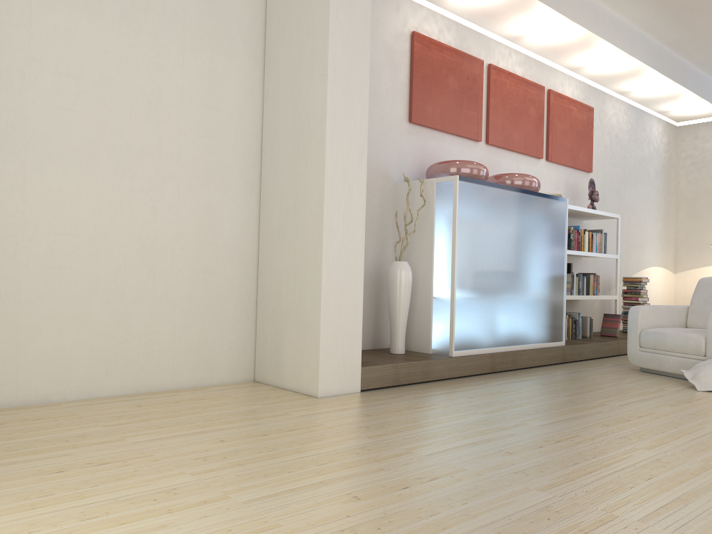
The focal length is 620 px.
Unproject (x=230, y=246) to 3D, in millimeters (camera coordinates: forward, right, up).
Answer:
(4201, -855, 140)

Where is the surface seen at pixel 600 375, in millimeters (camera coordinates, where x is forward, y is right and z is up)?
(5111, 2026, -896)

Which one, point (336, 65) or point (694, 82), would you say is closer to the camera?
point (336, 65)

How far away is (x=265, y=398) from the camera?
3730 mm

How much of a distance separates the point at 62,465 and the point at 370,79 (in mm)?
3746

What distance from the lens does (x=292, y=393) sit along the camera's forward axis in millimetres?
3933

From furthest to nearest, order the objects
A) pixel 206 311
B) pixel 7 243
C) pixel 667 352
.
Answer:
pixel 667 352 > pixel 206 311 > pixel 7 243

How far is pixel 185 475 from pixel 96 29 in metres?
2.68

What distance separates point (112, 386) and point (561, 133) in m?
5.50

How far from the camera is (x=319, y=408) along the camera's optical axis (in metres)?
3.50

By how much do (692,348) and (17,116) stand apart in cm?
498

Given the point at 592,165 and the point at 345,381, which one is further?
the point at 592,165

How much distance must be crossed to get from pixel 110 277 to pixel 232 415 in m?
1.15

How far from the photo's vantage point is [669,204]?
916cm

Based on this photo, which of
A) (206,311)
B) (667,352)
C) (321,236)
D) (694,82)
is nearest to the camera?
(321,236)

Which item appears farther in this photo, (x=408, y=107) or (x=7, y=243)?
(x=408, y=107)

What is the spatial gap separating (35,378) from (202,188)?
1517mm

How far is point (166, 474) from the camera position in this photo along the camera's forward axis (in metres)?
2.28

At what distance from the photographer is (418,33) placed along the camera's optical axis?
5.38m

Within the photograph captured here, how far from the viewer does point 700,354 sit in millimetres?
4846

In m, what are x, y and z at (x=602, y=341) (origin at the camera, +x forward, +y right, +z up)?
(6.43, 2.57, -0.77)

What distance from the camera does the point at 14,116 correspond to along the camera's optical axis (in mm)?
3313

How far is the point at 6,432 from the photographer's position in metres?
2.79
